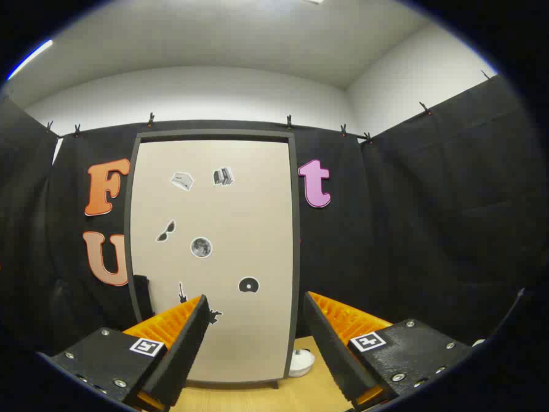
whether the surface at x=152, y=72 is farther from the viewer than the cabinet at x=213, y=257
Yes.
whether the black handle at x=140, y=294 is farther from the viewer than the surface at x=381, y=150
No.
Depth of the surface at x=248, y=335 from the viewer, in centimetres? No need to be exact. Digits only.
39
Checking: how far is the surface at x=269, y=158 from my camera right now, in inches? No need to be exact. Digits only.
18
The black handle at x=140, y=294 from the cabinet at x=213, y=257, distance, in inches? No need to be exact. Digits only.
8
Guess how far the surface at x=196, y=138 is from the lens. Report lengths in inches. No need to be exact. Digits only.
17
